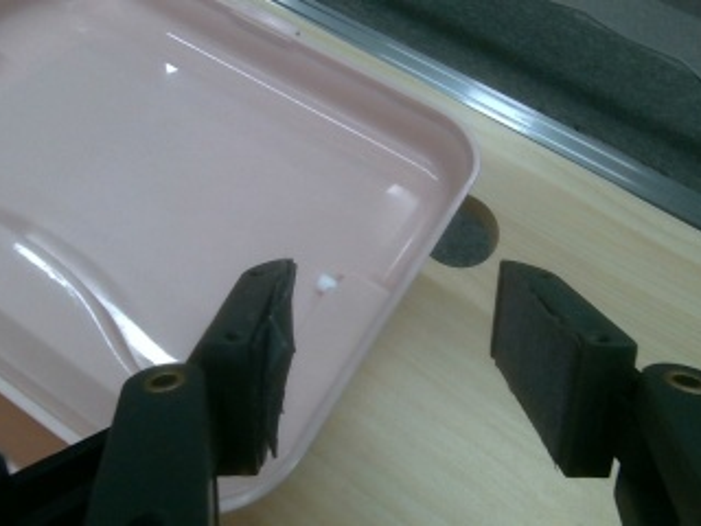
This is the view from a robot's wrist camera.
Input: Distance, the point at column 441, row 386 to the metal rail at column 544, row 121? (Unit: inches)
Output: 41.2 inches
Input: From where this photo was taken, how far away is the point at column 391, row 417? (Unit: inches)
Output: 9.4 inches
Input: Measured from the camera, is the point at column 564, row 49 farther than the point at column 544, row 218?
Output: yes
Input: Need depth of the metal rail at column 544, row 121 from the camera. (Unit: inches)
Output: 44.1 inches
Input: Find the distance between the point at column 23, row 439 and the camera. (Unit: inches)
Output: 8.8 inches
